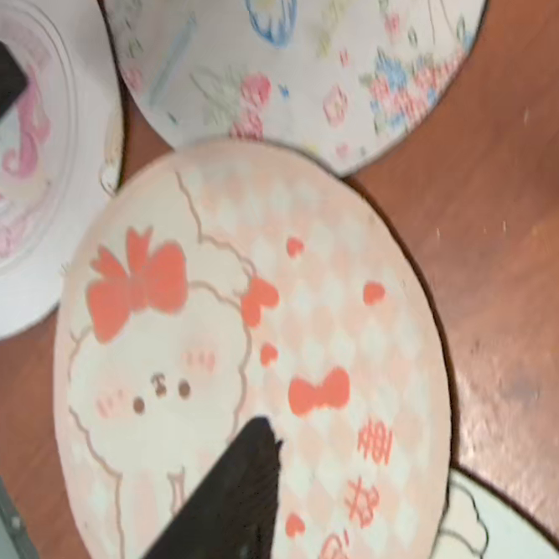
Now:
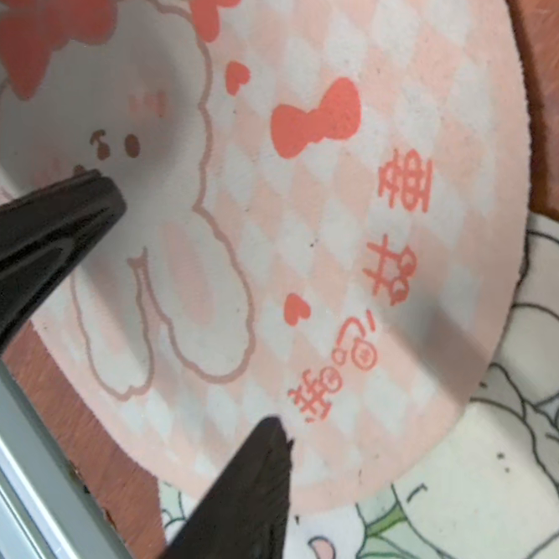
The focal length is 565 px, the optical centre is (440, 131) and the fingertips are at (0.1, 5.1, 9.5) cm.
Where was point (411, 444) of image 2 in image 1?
out of view
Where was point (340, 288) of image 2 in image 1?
[326, 511]
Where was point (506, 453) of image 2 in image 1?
out of view
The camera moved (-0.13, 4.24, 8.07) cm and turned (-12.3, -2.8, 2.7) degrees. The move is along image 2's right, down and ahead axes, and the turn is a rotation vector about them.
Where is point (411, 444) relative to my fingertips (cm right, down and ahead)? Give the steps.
Same point in image 1: out of view, so can't triangulate
Depth by eye ≈ 12.5 cm
Right of the camera ≈ -0.6 cm
Down from the camera ≈ 6.5 cm
From the fingertips = (right, down, depth) - fingertips = (-0.6, 6.5, 12.5) - (0.1, 5.1, 9.5) = (-0.7, 1.4, 3.0) cm
Would closing now pinch that exact spot? no
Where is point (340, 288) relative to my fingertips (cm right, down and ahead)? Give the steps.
Same point in image 1: (326, 511)
Lens distortion: small, but non-square pixels can throw off triangulation
Depth by eye ≈ 12.7 cm
Right of the camera ≈ -2.3 cm
Down from the camera ≈ 3.3 cm
From the fingertips = (right, down, depth) - fingertips = (-2.3, 3.3, 12.7) - (0.1, 5.1, 9.5) = (-2.4, -1.8, 3.2) cm
Would closing now pinch that exact spot? no
